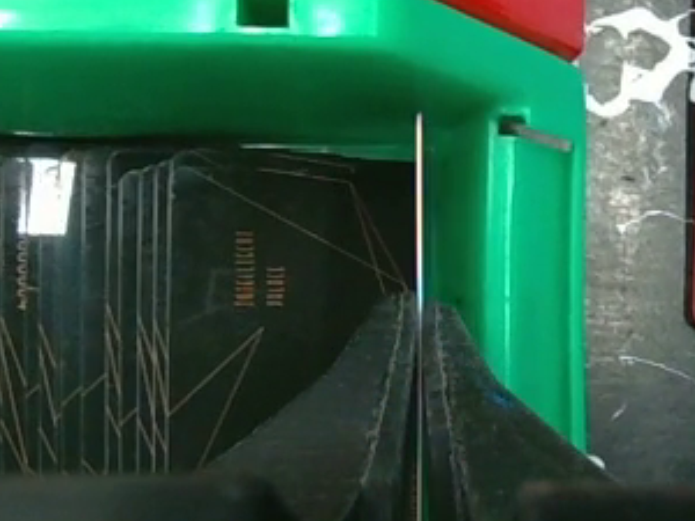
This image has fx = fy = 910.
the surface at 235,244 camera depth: 181 mm.
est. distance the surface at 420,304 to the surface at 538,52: 50 mm.
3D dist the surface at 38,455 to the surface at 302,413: 100 mm.
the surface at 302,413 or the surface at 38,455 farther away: The surface at 38,455.
